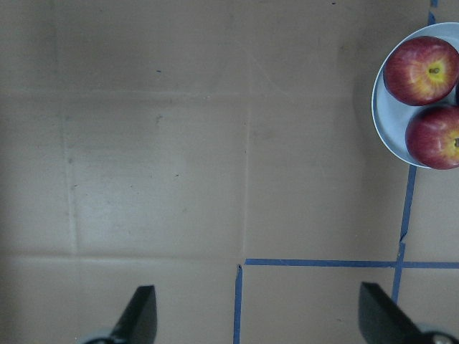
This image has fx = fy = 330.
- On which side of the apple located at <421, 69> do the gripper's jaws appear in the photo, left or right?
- left
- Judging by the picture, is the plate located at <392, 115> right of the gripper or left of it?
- right
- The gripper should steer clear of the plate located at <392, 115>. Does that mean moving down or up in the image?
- down
